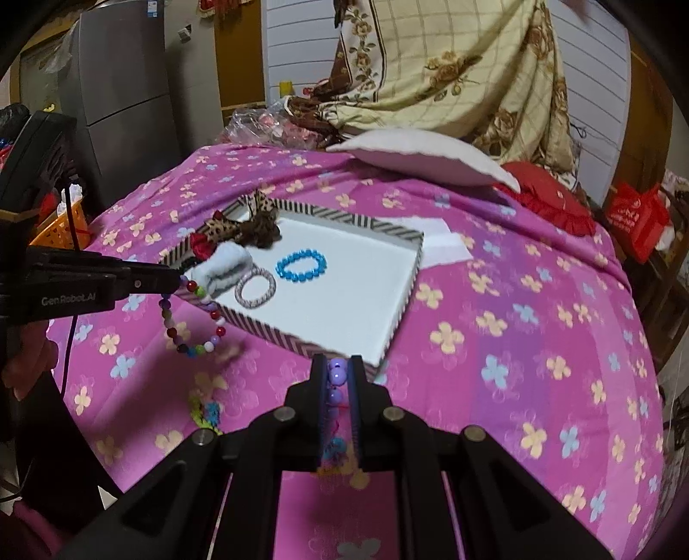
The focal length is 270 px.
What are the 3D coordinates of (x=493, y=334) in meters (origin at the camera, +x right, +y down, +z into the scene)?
(0.198, 0.048, 0.279)

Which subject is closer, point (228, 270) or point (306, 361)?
point (306, 361)

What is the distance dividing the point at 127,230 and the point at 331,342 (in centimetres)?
51.2

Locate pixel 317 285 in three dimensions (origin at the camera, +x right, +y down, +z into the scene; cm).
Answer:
(-1.9, -1.2, 33.4)

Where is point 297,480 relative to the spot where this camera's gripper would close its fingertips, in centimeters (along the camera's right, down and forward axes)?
(-3.0, 11.8, 5.1)

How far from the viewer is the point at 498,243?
41.4cm

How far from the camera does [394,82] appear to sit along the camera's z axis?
0.735 m

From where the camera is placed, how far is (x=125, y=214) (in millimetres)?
532

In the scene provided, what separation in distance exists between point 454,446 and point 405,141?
1.907ft

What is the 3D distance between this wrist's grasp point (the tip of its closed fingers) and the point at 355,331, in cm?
15.8

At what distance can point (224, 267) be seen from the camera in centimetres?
30.9

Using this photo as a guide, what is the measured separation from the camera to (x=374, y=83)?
785 mm

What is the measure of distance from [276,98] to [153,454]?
1.461m

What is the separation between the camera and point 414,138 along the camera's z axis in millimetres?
493

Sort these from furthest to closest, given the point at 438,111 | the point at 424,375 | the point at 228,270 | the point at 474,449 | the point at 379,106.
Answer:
the point at 379,106 > the point at 438,111 > the point at 228,270 > the point at 424,375 > the point at 474,449

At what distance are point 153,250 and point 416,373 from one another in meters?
0.477

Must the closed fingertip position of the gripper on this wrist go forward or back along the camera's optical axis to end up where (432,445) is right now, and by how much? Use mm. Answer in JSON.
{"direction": "back", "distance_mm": 68}

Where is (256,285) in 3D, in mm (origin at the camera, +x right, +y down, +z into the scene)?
(-100, -12, 335)

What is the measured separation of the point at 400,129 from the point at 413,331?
1.660 ft

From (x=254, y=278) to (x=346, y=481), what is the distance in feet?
0.877

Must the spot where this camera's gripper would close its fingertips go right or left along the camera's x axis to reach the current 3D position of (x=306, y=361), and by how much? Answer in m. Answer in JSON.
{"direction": "left", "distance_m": 0.028}

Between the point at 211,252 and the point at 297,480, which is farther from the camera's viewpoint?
the point at 211,252

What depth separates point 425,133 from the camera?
507 millimetres

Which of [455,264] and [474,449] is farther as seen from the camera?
[455,264]

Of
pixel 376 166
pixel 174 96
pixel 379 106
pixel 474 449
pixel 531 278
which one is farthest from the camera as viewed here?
pixel 174 96

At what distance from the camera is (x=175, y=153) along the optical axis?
121.8cm

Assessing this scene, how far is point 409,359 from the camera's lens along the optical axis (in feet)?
0.860
